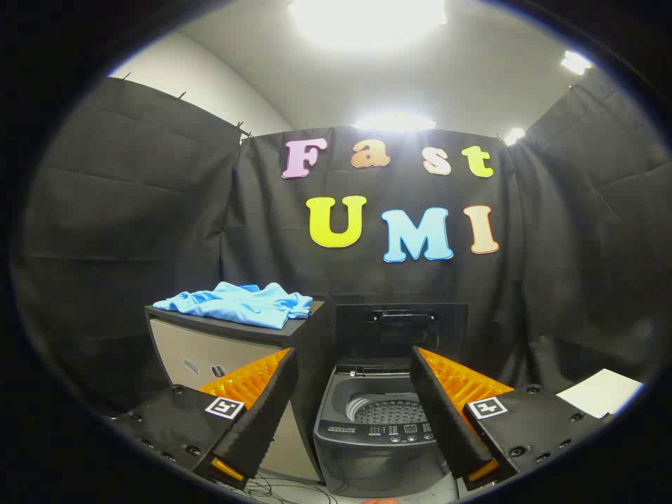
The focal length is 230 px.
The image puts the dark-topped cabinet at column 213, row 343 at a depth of 37.0 cm.
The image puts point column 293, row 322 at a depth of 43.2 cm.
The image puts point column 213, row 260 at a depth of 107.4 cm.
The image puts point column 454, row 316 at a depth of 51.8 cm.
